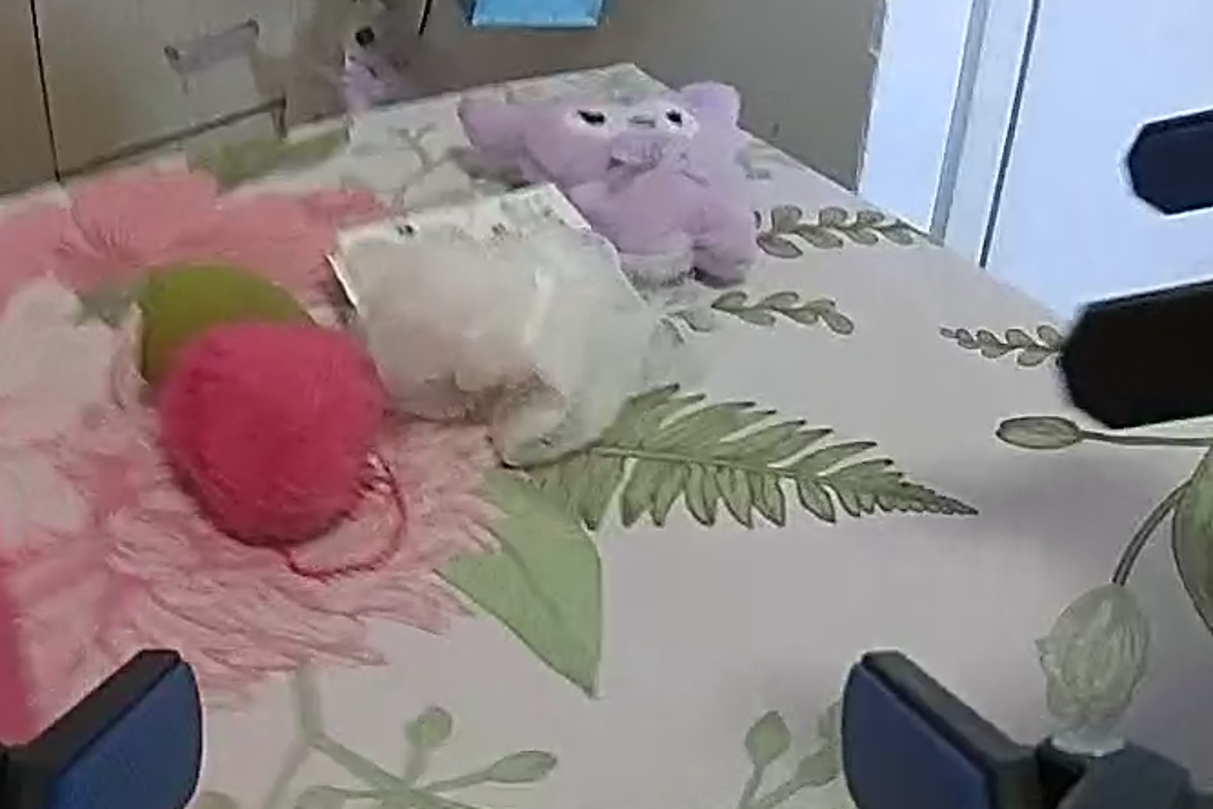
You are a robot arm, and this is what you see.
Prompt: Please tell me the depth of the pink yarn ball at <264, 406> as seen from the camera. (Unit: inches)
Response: The depth is 13.1in.

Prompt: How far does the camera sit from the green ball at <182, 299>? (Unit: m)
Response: 0.367m from the camera.

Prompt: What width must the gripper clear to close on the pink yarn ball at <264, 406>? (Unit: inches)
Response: About 2.2in across.

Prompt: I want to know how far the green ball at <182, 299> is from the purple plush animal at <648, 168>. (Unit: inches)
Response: They're about 6.7in apart.

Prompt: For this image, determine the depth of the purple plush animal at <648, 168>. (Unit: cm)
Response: About 45.4cm.

